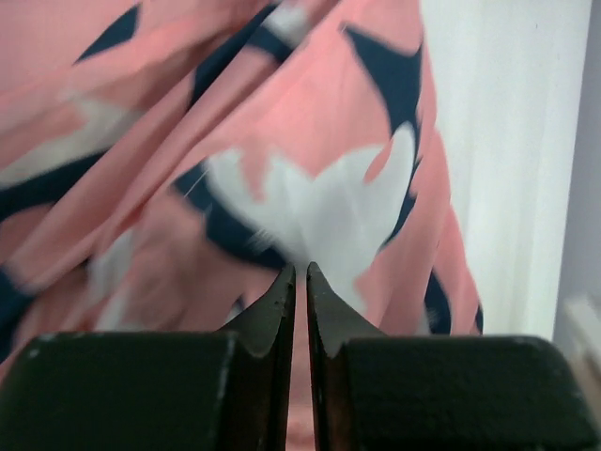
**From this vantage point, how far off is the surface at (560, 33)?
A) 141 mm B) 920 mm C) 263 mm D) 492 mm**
D

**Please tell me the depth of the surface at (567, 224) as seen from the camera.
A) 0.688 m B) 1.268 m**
A

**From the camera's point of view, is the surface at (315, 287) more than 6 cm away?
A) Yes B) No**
A

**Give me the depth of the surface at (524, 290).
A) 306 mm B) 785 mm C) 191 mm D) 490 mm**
D

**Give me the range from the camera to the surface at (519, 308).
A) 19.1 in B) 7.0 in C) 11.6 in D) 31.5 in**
A

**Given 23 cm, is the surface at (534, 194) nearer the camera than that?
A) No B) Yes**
A

